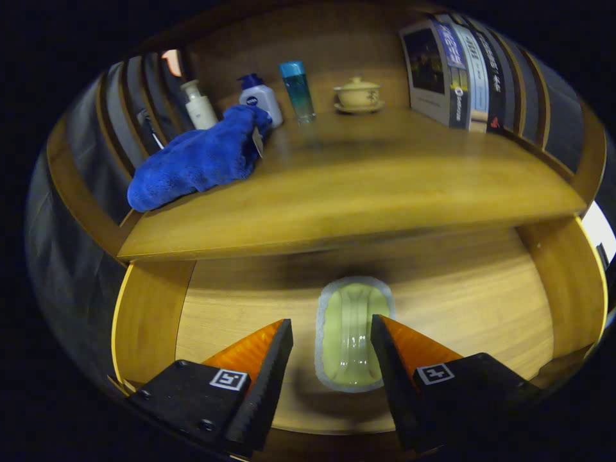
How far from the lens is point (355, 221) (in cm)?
12.6

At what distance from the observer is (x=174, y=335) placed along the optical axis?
20.9 cm

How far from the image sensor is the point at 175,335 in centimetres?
20.9

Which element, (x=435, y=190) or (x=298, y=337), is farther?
(x=298, y=337)

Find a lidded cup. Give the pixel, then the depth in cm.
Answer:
[357,95], 26.3 cm

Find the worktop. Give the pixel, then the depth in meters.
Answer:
(362, 192), 0.143 meters

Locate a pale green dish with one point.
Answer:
(350, 327)

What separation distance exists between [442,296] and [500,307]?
0.08 metres

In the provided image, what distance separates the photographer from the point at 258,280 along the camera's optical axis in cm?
23.6

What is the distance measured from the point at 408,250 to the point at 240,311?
205 mm

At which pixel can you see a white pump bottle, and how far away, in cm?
[199, 102], 27.5 cm

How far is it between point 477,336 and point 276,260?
0.808 feet

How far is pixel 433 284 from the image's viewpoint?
18.1 cm

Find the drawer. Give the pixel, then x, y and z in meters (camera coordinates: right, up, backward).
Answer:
[490, 301], at (0.191, -0.085, -0.146)

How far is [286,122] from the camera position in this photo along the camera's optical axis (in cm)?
35.0

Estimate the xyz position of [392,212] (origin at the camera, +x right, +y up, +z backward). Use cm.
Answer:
(5.2, 1.3, -12.3)

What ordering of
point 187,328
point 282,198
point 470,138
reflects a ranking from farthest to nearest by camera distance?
point 187,328, point 470,138, point 282,198

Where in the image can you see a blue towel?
(198, 160)

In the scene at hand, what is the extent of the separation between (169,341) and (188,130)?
406 millimetres

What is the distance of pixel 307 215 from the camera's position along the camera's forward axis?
139 millimetres

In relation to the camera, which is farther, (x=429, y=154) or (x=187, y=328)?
(x=187, y=328)

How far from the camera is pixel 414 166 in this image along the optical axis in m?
0.15

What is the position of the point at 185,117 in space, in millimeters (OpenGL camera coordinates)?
(-244, 254, -295)
